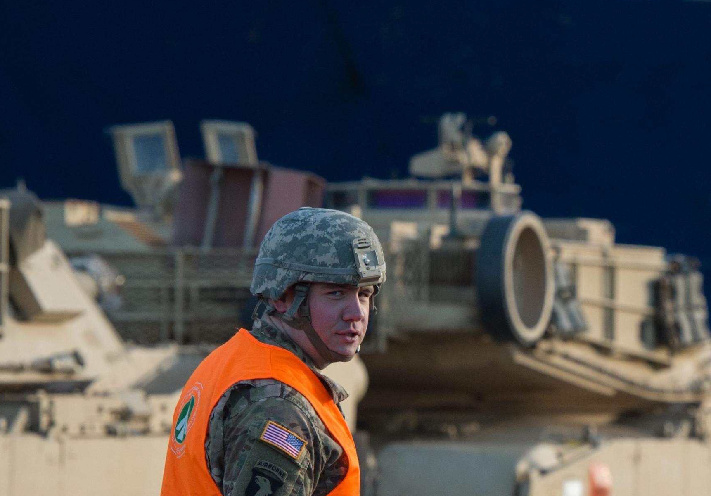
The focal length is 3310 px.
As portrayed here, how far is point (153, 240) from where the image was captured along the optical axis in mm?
28480

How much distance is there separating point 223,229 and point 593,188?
19.4m

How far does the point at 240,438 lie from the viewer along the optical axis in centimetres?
679

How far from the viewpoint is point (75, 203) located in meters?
28.1

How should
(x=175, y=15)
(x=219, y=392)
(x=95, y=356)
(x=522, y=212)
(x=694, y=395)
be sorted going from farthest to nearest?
(x=175, y=15), (x=694, y=395), (x=522, y=212), (x=95, y=356), (x=219, y=392)

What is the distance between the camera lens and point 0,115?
46.5 m

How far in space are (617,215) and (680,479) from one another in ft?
62.9

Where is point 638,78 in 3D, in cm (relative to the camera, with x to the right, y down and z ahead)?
(396, -237, 4643)

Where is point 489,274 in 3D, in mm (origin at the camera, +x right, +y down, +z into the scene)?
(1038, 201, 25582)

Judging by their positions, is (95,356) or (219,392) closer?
(219,392)

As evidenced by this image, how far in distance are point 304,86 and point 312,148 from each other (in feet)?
3.01

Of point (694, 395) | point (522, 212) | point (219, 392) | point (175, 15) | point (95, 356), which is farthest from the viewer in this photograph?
point (175, 15)

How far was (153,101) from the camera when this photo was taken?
4733 centimetres

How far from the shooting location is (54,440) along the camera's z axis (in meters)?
18.9

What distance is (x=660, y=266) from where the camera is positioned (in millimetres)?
31151

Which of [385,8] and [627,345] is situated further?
[385,8]

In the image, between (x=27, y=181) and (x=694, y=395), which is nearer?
(x=694, y=395)

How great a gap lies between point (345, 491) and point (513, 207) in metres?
23.9

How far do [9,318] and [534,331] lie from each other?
23.0ft

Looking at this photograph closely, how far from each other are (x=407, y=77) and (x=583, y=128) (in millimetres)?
2592

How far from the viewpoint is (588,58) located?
4653 centimetres

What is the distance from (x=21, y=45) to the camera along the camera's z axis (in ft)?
151

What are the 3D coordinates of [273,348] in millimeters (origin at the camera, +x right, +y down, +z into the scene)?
(-181, 221, 7276)
